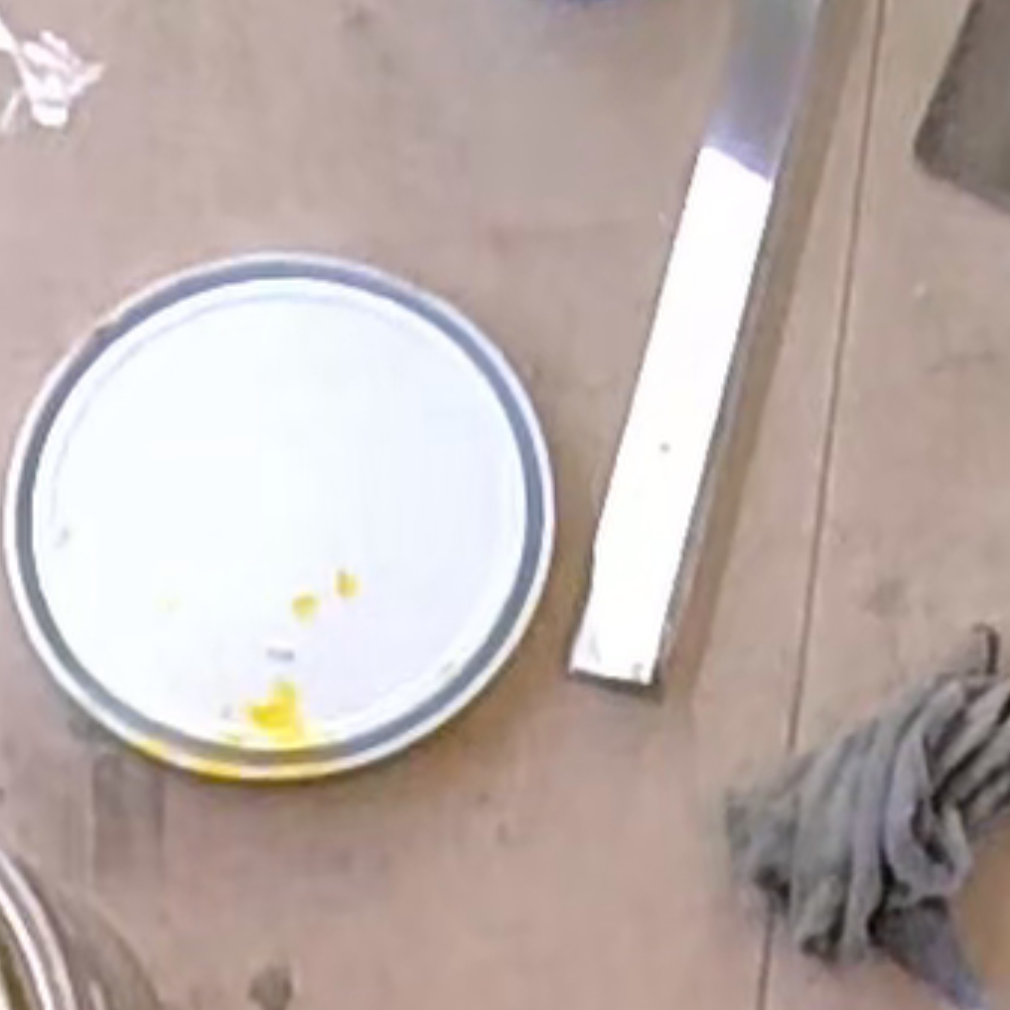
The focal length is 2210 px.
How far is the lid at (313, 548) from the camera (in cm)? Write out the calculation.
Edge pixels: (2, 517), (555, 517)
True span ≈ 14.9 cm
Apparent span = 555 - 2 = 553 px
Distance from the camera = focal length × true span / apparent span = 2210 × 14.9 / 553 = 59.5 cm
